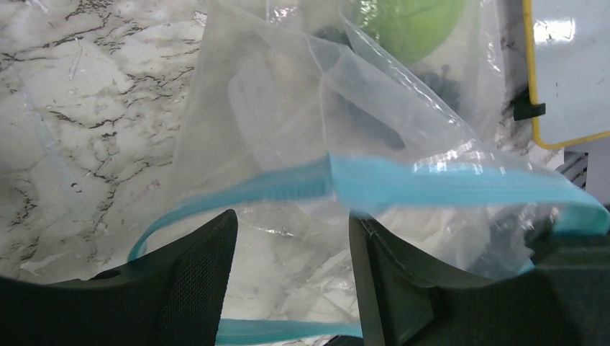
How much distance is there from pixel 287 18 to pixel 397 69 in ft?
0.298

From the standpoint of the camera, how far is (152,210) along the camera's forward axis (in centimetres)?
18.5

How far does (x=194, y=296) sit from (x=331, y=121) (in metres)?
0.171

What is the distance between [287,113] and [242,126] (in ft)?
0.111

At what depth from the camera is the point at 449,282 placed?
0.212 feet

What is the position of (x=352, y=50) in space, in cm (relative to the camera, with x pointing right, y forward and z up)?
(3.2, 22.3, 9.0)

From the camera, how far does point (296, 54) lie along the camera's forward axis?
0.211m

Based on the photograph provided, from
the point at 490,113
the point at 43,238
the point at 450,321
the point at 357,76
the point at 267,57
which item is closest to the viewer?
the point at 450,321

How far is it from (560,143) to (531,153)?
0.064 m

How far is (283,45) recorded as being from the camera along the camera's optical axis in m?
0.206

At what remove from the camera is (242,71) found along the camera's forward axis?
0.650 feet

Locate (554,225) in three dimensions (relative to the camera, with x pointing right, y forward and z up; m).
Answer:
(0.095, 0.119, -0.019)

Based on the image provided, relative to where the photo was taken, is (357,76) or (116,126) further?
(357,76)

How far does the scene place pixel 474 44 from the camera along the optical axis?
317mm

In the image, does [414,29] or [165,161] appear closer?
[165,161]

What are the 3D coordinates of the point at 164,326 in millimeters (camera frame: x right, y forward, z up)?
(-34, 73, -35)

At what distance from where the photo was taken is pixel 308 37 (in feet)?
0.687

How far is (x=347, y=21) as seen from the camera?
0.214 m

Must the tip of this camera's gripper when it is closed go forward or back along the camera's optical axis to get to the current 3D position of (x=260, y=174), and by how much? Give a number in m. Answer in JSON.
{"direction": "forward", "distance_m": 0.065}

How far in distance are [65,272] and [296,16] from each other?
0.205 meters

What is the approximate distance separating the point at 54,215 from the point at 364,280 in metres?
0.160

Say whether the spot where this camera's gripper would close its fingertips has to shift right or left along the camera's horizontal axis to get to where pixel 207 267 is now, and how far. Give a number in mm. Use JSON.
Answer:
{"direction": "left", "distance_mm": 27}

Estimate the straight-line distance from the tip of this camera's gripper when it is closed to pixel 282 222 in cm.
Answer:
8.7

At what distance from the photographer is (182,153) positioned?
187 millimetres

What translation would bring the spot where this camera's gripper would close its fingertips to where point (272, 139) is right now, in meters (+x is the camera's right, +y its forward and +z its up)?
(-0.018, 0.068, 0.044)

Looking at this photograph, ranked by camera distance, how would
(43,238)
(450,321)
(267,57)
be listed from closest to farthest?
(450,321), (43,238), (267,57)

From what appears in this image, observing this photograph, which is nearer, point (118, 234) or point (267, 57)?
point (118, 234)
